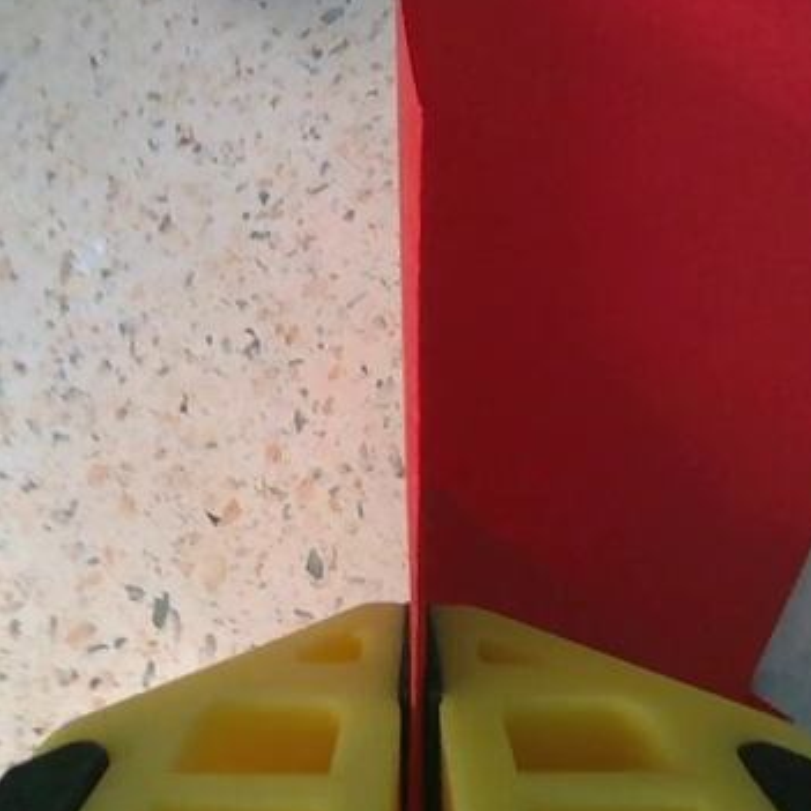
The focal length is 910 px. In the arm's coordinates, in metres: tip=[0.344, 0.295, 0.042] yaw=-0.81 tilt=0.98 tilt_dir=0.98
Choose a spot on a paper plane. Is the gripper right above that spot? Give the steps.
Paper plane: at (634, 213)
Where the gripper would land: (493, 681)
Error right in the picture ~ 0.027 m
Error up in the picture ~ 0.066 m
Picture right, in the arm's axes = (cos(yaw), sin(yaw)) = (cos(-0.81), sin(-0.81)) = (0.689, -0.724)
Picture up, in the arm's axes = (-sin(yaw), cos(yaw)) = (0.724, 0.689)
Move = error right * picture right + error up * picture up = 0.027 * (0.689, -0.724) + 0.066 * (0.724, 0.689) = (0.066, 0.026) m
New position = tip + move = (0.344, 0.295) + (0.066, 0.026) = (0.410, 0.321) m
Distance to move = sqrt(0.066**2 + 0.026**2) = 0.071 m
Lined up (within 0.02 m)? 0.071 >= 0.02, so no
